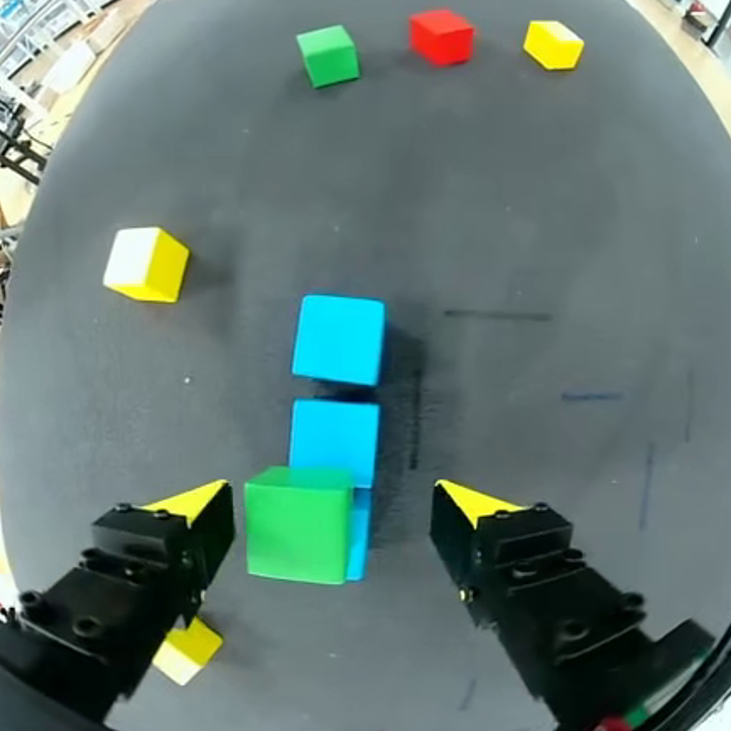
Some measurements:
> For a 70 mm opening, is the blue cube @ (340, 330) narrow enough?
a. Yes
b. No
a.
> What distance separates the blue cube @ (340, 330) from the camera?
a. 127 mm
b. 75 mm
a.
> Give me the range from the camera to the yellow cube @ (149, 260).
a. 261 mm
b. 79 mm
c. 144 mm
c.
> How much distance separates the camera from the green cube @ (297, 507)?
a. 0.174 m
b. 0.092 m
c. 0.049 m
b.
